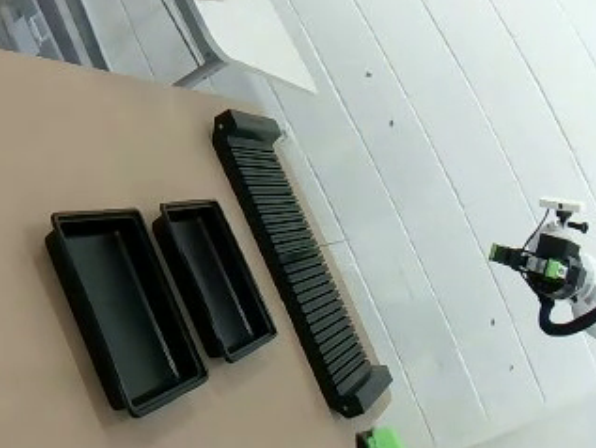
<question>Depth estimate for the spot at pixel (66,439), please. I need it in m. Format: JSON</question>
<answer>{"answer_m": 0.49}</answer>
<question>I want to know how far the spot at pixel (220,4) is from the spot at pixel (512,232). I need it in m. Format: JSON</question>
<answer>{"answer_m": 1.10}</answer>
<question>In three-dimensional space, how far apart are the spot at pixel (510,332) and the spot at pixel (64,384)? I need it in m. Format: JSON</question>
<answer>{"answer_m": 1.69}</answer>
